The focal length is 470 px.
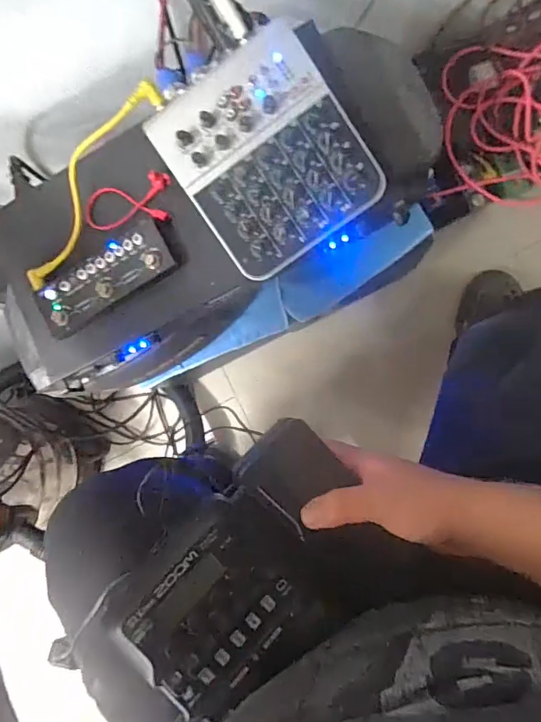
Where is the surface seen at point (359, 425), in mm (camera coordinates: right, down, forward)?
(172, 124, 899)

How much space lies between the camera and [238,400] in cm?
96.6

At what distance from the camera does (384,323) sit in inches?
35.82

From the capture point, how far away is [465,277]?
34.46 inches

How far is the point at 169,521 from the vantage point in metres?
0.401

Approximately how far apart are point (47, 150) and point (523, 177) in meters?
0.768

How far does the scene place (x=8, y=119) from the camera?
2.246 feet

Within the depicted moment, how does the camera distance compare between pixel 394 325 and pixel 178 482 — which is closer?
pixel 178 482

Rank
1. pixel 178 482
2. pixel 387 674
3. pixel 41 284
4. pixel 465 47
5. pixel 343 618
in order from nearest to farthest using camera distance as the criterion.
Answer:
1. pixel 387 674
2. pixel 343 618
3. pixel 178 482
4. pixel 41 284
5. pixel 465 47

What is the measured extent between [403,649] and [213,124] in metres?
0.453

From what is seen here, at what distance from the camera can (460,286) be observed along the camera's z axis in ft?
2.887

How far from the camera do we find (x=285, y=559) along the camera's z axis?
36.3cm

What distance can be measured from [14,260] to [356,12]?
0.593 m

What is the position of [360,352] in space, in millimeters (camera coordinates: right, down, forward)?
(175, -16, 908)

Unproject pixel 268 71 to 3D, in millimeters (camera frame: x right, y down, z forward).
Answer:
(-2, -267, 429)

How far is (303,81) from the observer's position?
16.95 inches

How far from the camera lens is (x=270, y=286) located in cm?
71.4

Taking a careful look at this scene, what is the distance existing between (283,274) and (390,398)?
356mm

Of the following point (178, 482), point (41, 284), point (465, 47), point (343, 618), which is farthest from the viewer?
point (465, 47)

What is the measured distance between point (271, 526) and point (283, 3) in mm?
676

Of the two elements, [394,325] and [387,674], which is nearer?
[387,674]

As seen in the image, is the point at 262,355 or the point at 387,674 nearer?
the point at 387,674
